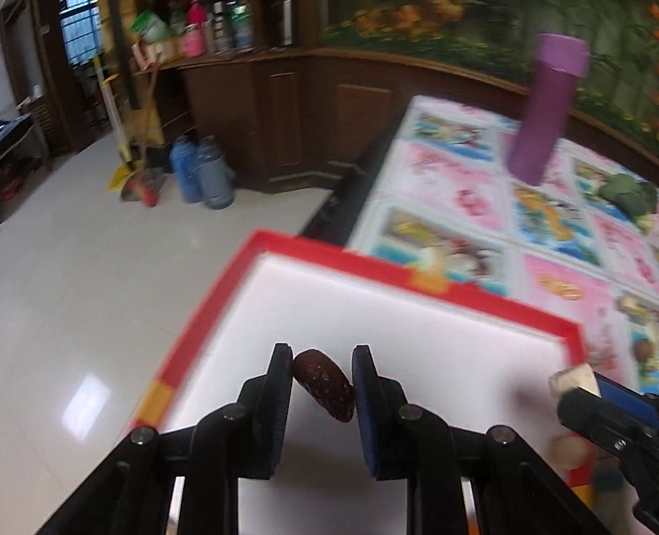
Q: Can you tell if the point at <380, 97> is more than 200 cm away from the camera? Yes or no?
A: No.
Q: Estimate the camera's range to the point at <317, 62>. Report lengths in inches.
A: Around 44 in.
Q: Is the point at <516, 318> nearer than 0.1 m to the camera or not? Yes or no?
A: No.
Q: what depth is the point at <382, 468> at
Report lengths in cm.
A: Around 7 cm.
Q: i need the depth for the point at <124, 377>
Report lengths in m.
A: Around 0.91 m.
